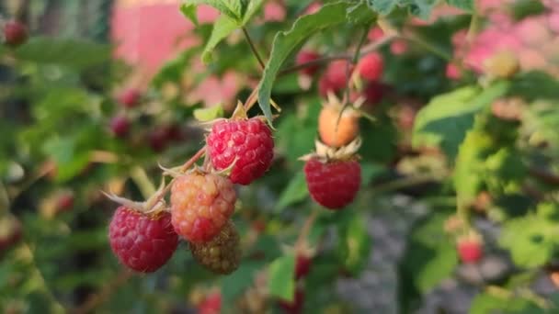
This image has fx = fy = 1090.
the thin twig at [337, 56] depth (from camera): 33.4 cm.
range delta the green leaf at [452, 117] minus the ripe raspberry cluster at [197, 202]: 8.9 cm.
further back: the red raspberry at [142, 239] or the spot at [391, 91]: The spot at [391, 91].
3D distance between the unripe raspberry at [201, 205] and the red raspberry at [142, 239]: 2.8 cm.
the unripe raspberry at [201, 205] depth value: 28.7 cm.
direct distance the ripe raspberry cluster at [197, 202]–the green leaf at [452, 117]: 12.3 cm.
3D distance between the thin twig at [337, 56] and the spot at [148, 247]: 8.3 cm.
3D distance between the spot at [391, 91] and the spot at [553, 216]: 11.7 cm.
